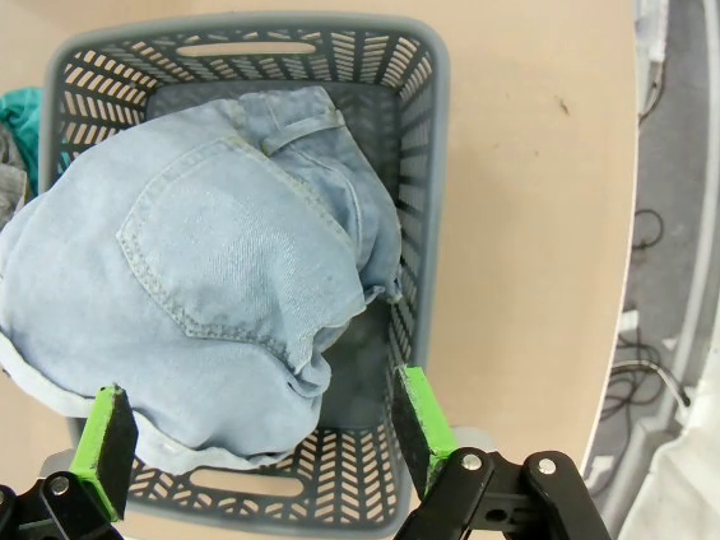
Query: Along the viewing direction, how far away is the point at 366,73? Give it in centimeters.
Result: 28.9 centimeters.
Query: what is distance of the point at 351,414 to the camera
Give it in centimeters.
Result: 37.3 centimeters.
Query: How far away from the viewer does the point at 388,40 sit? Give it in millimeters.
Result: 218 millimeters.
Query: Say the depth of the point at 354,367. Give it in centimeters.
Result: 36.5 centimeters.
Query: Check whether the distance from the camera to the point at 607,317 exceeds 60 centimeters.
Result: No.
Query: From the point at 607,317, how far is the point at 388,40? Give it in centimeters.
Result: 28.9 centimeters.
